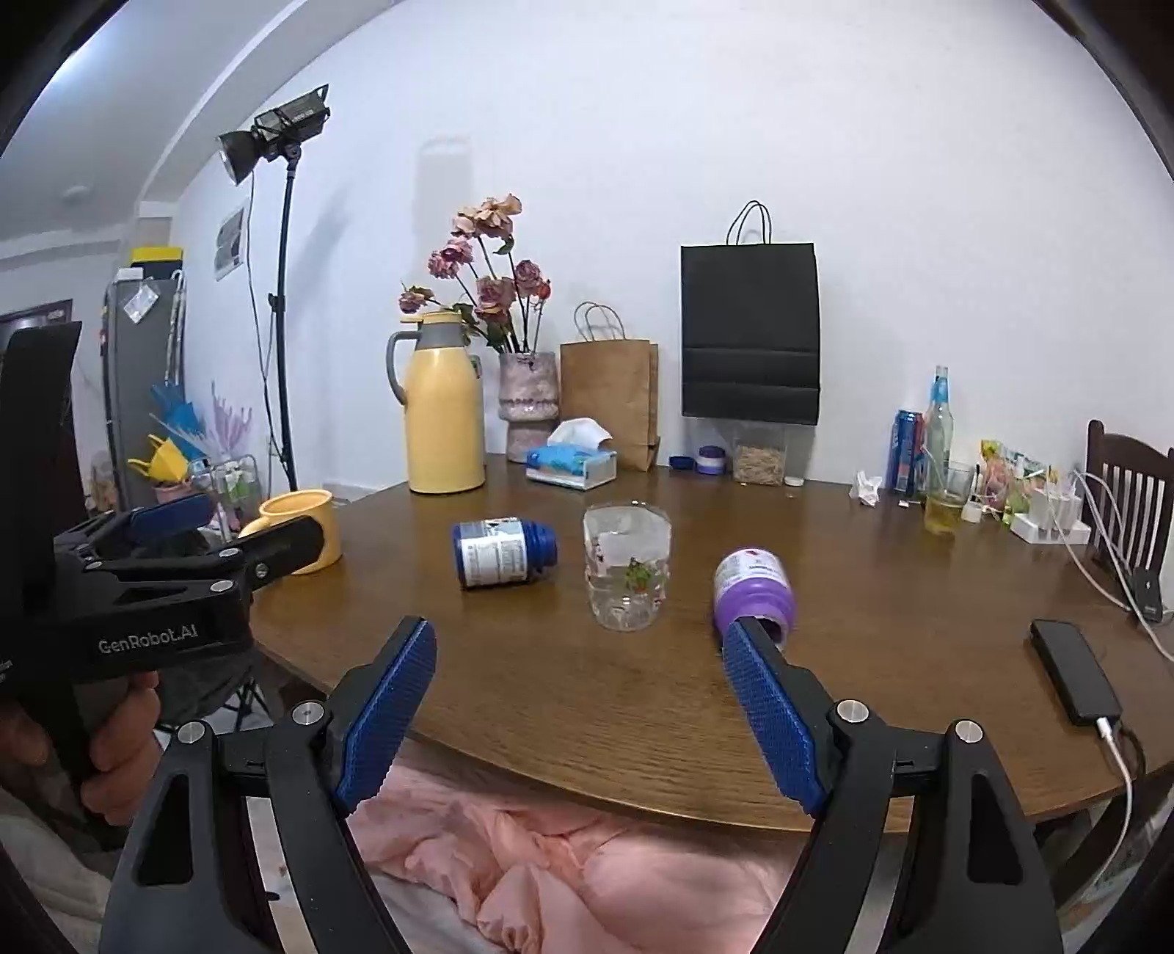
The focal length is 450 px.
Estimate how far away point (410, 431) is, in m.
0.721
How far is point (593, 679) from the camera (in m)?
0.299
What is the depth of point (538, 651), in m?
0.332
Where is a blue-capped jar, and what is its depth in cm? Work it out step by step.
Position in the image: (499, 551)
Endpoints: (454, 556), (556, 545)
Apparent size = √((556 - 454)² + (556 - 545)²) = 103 px
Actual size ≈ 9.4 cm
Depth = focal length × actual size / apparent size = 450 × 9.4 / 103 = 41.1 cm
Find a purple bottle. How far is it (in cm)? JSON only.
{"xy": [752, 584], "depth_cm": 30.5}
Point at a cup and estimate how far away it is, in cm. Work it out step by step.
Position in the image: (629, 538)
Endpoints: (585, 568), (667, 565)
Apparent size = √((667 - 585)² + (568 - 565)²) = 82 px
Actual size ≈ 6.4 cm
Depth = focal length × actual size / apparent size = 450 × 6.4 / 82 = 35.1 cm
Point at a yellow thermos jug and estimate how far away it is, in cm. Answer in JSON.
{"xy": [438, 395], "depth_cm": 69.4}
